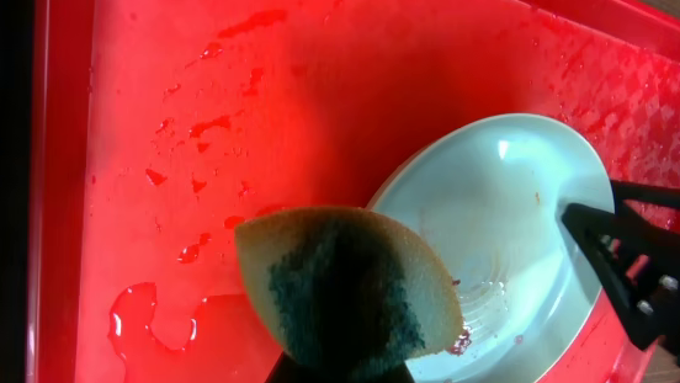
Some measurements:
**Question:** Pixel x=605, y=67 is how far from the camera, in inches? Tell me briefly.
**Answer:** Estimated at 9.1 inches.

**Question:** Pixel x=214, y=213 is how far from the camera, in inches? Tell me briefly.
**Answer:** Estimated at 6.8 inches.

**Question:** Pixel x=391, y=187 is how far from the camera, in inches? Tell me briefly.
**Answer:** Estimated at 7.7 inches.

**Question:** Pixel x=134, y=171 is how far from the camera, in inches? Tell me briefly.
**Answer:** Estimated at 6.2 inches.

**Question:** Pixel x=10, y=347 is how far from the camera, in inches? Tell me briefly.
**Answer:** Estimated at 6.1 inches.

**Question:** Pixel x=577, y=74 is how far from the camera, in inches? Tell me briefly.
**Answer:** Estimated at 8.9 inches.

**Question:** Based on this photo, what's the distance between pixel x=605, y=67 and pixel x=340, y=229, in inches? Tell me briefly.
**Answer:** It comes to 9.2 inches.

